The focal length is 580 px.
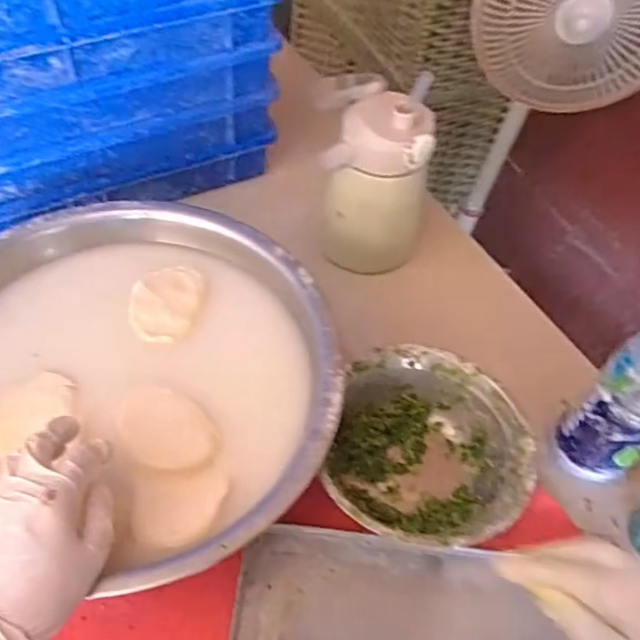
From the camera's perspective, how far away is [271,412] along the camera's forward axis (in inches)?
19.25

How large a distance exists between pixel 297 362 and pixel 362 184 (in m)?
0.214

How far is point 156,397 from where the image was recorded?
48.9 centimetres

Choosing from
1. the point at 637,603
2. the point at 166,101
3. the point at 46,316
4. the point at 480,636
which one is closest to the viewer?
the point at 637,603

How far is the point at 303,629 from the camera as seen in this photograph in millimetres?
446

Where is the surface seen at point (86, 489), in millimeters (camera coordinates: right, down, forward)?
(-165, 120, 379)

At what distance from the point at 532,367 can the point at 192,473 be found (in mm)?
433

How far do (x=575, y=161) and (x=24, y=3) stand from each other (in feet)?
3.454

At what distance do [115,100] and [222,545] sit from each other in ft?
1.582

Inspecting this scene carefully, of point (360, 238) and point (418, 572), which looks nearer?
point (418, 572)

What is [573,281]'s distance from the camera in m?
1.314

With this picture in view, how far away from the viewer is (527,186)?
137.0cm

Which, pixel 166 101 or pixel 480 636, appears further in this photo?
pixel 166 101

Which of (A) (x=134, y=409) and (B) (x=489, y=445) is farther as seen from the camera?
(B) (x=489, y=445)

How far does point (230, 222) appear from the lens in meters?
0.576

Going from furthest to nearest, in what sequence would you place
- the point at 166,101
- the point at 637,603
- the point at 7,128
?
the point at 166,101 > the point at 7,128 > the point at 637,603

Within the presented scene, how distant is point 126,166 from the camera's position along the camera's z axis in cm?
67.6

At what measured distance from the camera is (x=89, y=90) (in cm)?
60.2

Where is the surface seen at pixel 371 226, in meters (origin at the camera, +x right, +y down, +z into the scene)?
(0.052, -0.097, 0.658)

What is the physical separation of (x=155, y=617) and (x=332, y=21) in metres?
1.351

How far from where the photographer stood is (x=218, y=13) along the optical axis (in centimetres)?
61.7

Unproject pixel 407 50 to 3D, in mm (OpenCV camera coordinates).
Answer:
(154, -492, 1180)

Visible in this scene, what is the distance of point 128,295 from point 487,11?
58.3 centimetres
